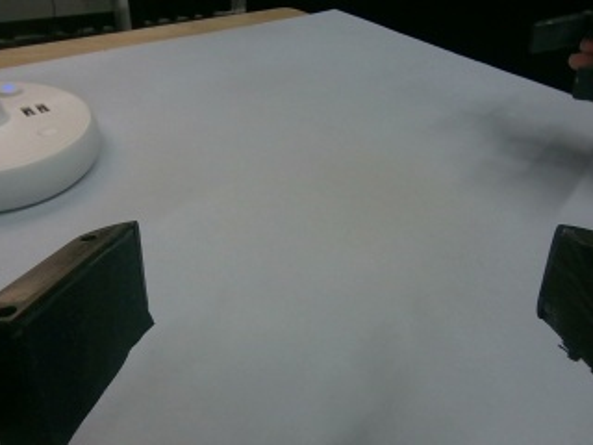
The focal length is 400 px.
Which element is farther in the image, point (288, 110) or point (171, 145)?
point (288, 110)

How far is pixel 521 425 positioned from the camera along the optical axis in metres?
0.180

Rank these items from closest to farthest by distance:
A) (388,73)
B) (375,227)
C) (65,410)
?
(65,410), (375,227), (388,73)

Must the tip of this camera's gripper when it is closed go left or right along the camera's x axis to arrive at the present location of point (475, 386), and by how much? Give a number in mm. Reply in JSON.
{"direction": "right", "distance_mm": 74}

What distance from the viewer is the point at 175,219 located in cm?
24.9

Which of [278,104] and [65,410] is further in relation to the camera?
[278,104]

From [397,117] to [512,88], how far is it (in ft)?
0.694

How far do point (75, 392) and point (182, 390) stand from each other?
11.2 cm

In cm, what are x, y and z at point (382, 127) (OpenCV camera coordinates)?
(8.1, -8.9, 37.5)

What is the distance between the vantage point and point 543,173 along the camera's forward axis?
13.72 inches

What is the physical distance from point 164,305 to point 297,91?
0.276 meters

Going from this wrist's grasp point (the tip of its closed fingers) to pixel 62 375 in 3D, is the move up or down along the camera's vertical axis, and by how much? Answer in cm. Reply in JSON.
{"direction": "down", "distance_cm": 1.8}

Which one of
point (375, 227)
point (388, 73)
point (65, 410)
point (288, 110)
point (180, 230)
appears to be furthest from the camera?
point (388, 73)

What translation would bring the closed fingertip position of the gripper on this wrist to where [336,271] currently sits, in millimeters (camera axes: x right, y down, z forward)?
(12, 21, 121)

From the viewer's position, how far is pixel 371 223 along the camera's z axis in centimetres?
27.0

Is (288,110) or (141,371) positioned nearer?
(141,371)

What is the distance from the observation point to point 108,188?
0.858 ft

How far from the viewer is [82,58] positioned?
399 millimetres

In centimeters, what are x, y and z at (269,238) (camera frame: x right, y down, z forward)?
(-1.6, 1.0, 24.8)

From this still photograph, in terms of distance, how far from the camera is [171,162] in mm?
292

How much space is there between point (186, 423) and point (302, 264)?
0.104m

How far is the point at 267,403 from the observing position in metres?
0.174

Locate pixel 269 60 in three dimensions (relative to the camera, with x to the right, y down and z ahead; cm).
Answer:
(-3.0, -18.4, 45.7)

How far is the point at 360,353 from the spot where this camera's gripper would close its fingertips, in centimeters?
10.3

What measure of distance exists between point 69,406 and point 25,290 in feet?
0.070

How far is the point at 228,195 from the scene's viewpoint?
10.73 inches

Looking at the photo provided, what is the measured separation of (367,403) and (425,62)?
0.472 meters
